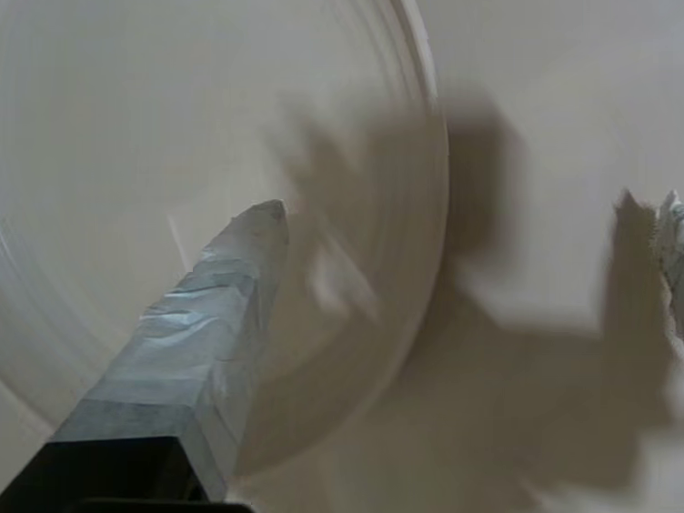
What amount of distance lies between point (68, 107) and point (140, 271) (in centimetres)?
5.7

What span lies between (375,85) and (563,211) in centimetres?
6.0

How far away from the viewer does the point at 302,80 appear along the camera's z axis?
164 millimetres

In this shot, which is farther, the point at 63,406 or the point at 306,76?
the point at 63,406

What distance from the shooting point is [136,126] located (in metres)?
0.19

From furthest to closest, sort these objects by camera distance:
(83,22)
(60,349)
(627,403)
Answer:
(60,349) → (83,22) → (627,403)

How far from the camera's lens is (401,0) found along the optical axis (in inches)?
5.71

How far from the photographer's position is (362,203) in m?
0.17

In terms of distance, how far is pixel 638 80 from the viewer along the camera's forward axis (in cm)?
12.5

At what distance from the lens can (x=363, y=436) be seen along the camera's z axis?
0.18m

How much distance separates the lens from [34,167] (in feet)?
0.70

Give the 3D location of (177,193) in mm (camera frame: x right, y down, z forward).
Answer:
(-50, -20, 190)

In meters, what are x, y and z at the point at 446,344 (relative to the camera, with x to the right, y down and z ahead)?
(0.030, 0.025, 0.163)

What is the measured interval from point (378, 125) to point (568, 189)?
0.176ft

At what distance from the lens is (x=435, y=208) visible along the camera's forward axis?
15.6cm

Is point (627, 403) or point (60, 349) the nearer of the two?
point (627, 403)

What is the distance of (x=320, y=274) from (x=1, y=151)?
0.12m

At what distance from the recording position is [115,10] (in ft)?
0.60

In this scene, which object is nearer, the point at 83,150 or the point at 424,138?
the point at 424,138

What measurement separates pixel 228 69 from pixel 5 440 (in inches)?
7.34

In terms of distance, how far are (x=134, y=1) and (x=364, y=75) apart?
2.97 inches

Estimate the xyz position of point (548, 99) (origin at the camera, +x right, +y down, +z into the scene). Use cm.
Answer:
(5.0, -3.8, 13.5)

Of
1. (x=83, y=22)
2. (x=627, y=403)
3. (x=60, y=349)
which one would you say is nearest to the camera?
(x=627, y=403)
